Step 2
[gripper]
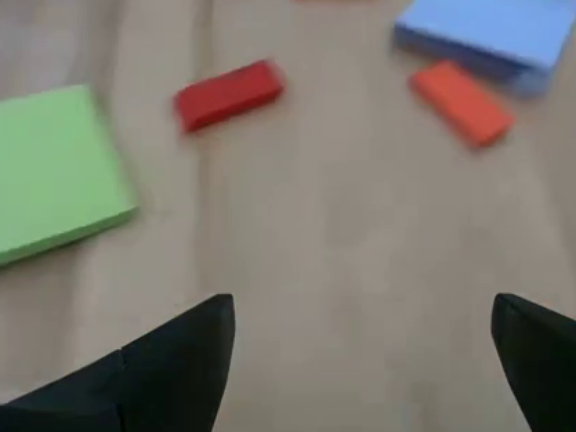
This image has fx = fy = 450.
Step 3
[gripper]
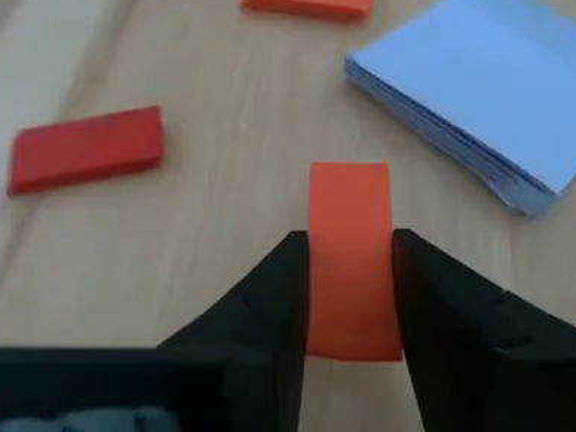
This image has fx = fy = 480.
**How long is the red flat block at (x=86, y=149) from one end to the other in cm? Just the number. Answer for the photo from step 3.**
4.7

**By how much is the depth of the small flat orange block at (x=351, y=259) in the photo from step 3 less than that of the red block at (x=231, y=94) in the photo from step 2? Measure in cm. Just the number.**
9.7

